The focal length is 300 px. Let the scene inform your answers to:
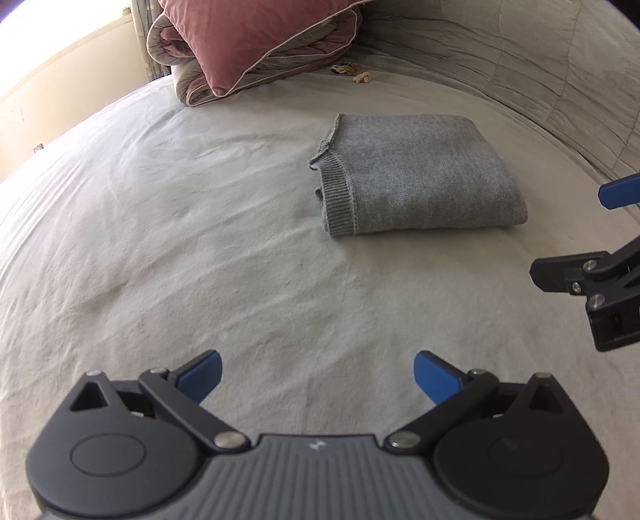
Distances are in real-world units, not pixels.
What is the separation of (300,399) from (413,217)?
15.8 centimetres

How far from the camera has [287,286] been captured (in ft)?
0.745

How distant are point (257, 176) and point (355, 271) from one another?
16.8 cm

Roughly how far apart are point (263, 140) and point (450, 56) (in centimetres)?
42.4

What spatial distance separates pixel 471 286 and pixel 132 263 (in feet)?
1.019

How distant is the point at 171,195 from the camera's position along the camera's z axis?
0.317m

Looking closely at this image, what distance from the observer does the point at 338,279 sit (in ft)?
0.747

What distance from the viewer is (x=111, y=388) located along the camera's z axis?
75 mm

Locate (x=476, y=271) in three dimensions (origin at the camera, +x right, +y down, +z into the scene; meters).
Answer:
(0.129, -0.009, 0.220)

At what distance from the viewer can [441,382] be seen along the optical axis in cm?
10.7

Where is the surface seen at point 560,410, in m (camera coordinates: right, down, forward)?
(0.072, 0.038, 0.061)

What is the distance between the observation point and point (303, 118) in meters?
0.395

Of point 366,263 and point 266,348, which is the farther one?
point 366,263

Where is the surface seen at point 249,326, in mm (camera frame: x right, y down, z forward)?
(-49, 32, 209)

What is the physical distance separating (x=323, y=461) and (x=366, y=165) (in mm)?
243

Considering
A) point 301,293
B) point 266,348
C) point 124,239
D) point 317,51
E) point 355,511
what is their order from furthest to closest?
point 317,51, point 124,239, point 301,293, point 266,348, point 355,511

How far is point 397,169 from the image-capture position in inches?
9.29

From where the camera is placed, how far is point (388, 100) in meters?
0.413

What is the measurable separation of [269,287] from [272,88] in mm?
499

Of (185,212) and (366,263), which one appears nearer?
(366,263)

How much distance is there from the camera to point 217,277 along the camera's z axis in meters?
0.236

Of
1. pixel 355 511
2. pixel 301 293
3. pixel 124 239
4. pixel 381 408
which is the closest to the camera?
pixel 355 511

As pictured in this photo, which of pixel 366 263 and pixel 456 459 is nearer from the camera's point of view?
pixel 456 459
